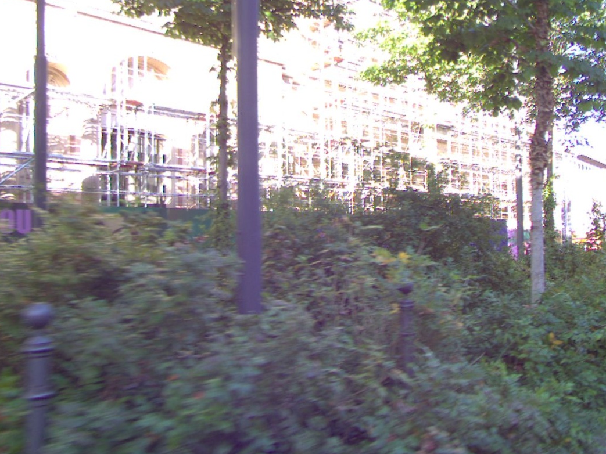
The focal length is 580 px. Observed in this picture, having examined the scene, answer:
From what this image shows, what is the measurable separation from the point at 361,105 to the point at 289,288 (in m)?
26.2

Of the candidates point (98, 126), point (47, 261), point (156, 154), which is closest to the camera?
point (47, 261)

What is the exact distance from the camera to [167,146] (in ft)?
77.5

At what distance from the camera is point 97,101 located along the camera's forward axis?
1929 centimetres

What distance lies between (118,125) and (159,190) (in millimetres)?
5341

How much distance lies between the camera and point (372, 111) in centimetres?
2761

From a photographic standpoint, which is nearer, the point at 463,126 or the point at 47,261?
the point at 47,261

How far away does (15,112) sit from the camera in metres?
18.6

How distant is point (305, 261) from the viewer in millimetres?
6472

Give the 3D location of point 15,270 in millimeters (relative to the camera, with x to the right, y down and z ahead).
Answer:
(-1994, 295, 3950)

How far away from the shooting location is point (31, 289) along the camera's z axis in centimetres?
346

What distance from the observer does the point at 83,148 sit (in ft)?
65.7

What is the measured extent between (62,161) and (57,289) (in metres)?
16.3

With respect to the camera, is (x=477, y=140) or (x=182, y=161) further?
(x=477, y=140)

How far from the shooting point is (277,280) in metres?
5.28

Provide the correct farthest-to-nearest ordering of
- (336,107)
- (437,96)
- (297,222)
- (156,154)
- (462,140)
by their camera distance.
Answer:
(462,140), (336,107), (156,154), (437,96), (297,222)

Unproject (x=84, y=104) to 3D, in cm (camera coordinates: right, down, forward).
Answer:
(-766, -414, 1995)

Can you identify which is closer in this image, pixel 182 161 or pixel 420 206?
pixel 420 206

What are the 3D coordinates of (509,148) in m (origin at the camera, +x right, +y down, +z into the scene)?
(14.38, -5.26, 40.71)

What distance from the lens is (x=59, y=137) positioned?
20.3 m

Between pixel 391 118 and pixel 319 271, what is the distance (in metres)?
29.9

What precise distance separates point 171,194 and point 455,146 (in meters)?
22.8

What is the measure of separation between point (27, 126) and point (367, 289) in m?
15.4
